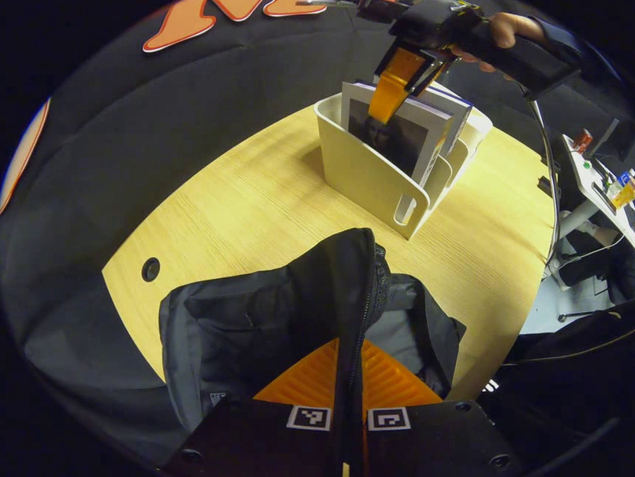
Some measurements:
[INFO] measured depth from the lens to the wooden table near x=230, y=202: 45.3 cm
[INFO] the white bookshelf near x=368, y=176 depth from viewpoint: 33.9 cm
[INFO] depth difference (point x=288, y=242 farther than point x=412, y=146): 13.5 cm
